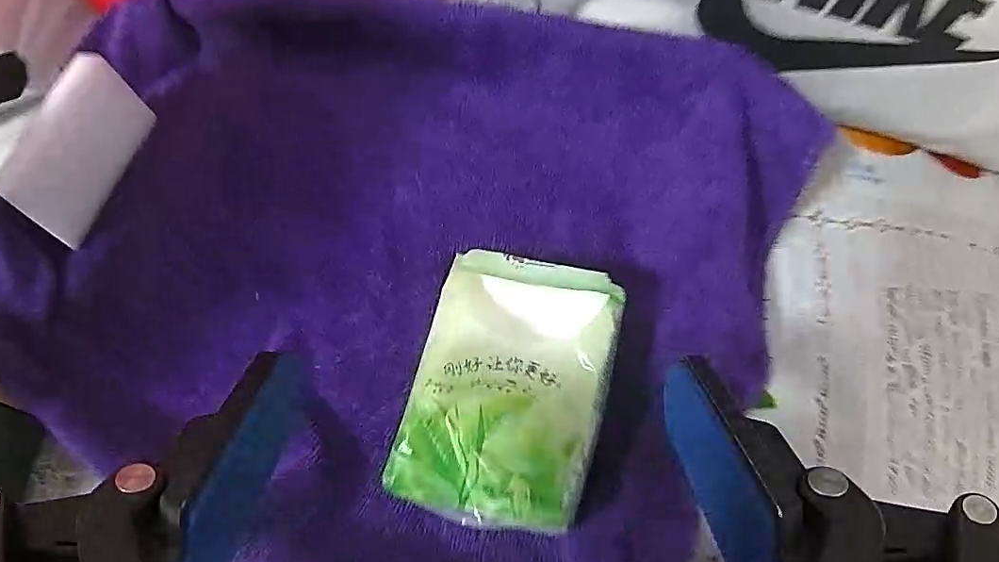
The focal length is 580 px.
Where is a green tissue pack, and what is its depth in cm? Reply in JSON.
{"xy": [508, 393], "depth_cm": 15.2}
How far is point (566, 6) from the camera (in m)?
0.216
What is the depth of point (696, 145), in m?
0.185
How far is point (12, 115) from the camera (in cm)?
31.0
